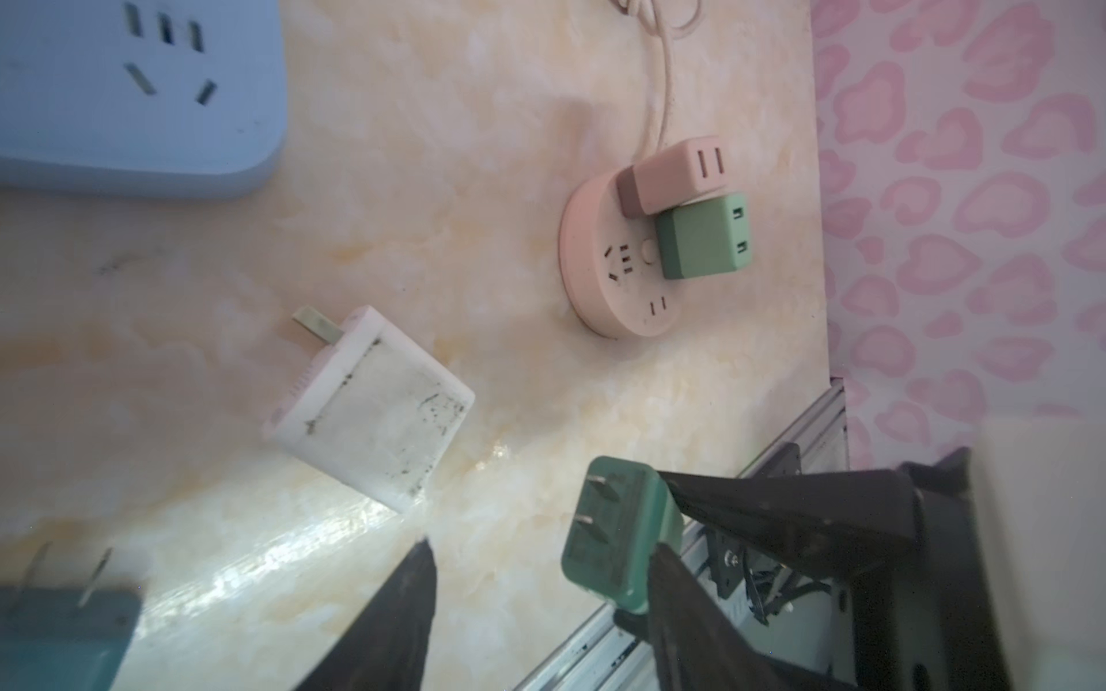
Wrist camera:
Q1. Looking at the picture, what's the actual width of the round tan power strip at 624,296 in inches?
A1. 2.5 in

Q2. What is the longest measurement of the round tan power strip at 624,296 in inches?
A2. 3.7 in

